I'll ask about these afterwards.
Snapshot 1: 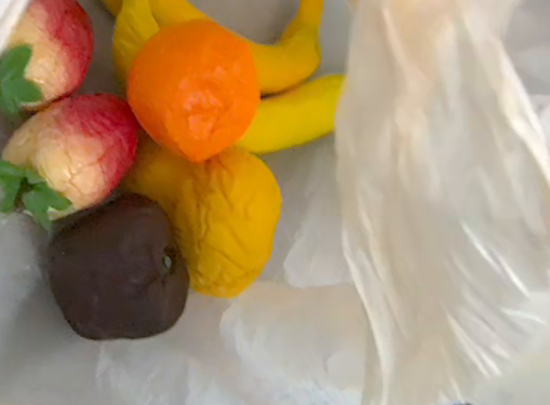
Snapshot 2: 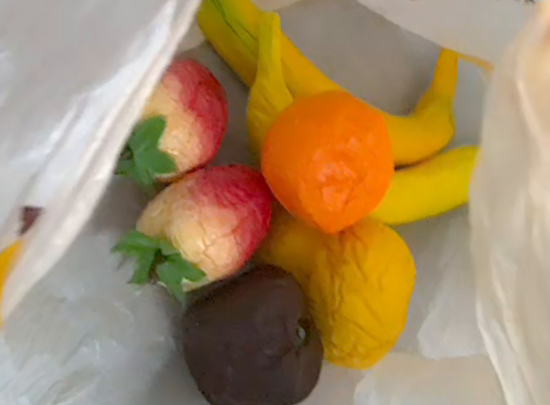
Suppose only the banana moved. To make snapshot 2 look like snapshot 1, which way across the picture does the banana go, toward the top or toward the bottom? toward the top
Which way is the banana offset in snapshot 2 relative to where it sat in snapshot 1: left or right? right
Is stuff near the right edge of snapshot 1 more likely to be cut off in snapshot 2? yes
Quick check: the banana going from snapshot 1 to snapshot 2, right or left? right
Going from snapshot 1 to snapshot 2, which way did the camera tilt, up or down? up
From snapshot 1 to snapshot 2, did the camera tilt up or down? up
